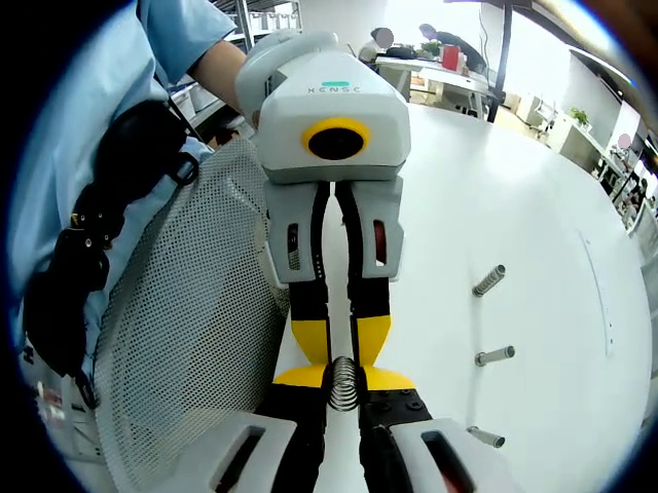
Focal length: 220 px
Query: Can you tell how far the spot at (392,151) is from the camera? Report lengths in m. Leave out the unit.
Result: 0.085
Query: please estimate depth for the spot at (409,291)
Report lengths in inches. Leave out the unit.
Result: 9.4
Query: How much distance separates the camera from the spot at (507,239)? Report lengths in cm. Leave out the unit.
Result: 26.3
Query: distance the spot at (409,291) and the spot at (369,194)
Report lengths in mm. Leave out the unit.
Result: 151
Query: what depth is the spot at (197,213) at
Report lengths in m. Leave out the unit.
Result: 0.185
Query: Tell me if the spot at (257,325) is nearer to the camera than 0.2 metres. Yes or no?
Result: no
